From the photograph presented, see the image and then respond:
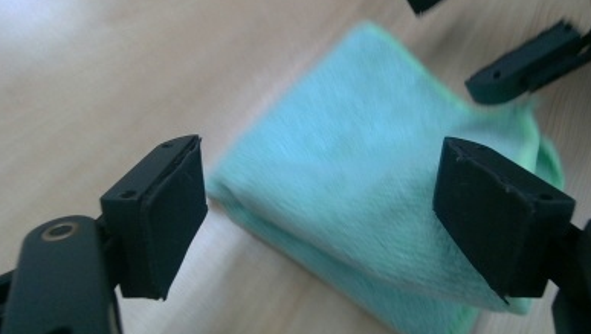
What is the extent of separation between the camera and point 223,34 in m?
0.201

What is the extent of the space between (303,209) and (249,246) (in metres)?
0.037

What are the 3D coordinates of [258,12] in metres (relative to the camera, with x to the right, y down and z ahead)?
(-0.023, -0.099, 0.211)

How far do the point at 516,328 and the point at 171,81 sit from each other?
212mm

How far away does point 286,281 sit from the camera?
149 millimetres

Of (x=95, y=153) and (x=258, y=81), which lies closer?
(x=95, y=153)

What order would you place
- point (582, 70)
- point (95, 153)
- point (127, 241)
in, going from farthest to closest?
1. point (582, 70)
2. point (95, 153)
3. point (127, 241)

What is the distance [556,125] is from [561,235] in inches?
6.67

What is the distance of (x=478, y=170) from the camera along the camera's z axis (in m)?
0.086

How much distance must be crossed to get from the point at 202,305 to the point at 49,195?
88 mm

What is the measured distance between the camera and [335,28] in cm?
21.2

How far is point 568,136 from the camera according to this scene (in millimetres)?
197

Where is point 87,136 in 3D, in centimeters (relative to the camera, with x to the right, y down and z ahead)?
(-10.5, -1.5, 16.7)

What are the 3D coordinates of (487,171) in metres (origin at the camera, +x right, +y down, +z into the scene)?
(0.049, 0.001, 0.083)

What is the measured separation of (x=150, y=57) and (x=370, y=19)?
14.1 centimetres

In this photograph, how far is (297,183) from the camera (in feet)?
0.463

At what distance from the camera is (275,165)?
5.75 inches

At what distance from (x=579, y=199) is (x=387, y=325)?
13.4 centimetres

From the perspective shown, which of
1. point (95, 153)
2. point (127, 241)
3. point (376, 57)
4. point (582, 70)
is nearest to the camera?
point (127, 241)

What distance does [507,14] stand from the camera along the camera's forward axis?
0.237m

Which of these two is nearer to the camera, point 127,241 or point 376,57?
point 127,241

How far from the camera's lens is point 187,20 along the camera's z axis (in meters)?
0.203

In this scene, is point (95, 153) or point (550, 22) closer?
point (95, 153)
